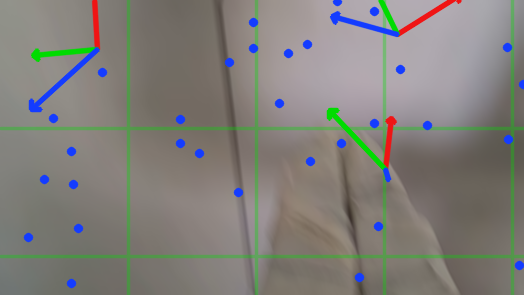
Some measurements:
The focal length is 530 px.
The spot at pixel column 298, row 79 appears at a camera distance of 568 millimetres.
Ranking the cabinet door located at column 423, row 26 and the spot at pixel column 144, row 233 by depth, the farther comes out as the spot at pixel column 144, row 233.
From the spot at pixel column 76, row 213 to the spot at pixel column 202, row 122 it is 272 millimetres.
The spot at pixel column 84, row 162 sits 689 millimetres from the camera.
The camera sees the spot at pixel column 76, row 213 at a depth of 768 millimetres.
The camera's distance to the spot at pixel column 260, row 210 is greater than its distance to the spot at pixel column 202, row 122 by 106 millimetres.
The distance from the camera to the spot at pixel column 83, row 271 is 883 millimetres.
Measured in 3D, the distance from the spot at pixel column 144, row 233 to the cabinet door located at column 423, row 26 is 500 millimetres.
